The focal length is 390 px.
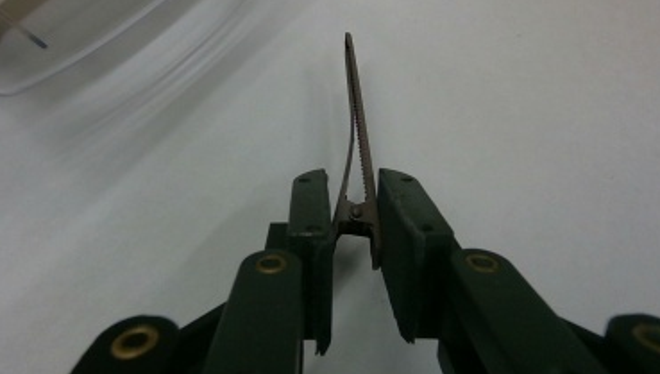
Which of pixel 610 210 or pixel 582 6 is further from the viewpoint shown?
pixel 582 6

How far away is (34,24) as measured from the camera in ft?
0.51

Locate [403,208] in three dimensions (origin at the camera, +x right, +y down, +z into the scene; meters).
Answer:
(0.016, 0.005, 0.085)

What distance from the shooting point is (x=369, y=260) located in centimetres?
10.6

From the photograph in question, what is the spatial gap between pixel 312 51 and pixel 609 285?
133 mm

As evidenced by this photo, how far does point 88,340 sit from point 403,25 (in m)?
0.16

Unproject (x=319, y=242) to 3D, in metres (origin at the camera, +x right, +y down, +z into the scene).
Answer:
(-0.002, 0.011, 0.077)

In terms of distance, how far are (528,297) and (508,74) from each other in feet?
0.39

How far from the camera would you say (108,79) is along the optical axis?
14.8cm

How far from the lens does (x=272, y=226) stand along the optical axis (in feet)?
0.30

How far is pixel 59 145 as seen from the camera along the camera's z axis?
0.446ft

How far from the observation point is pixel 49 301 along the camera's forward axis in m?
0.12

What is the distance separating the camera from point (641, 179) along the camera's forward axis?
0.14 m

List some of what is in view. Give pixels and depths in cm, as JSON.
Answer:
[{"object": "thin metal hair clip", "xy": [358, 129], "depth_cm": 13.1}]

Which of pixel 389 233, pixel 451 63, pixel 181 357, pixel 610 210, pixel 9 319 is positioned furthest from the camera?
pixel 451 63

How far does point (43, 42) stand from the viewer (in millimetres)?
153

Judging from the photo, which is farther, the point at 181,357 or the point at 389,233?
the point at 389,233
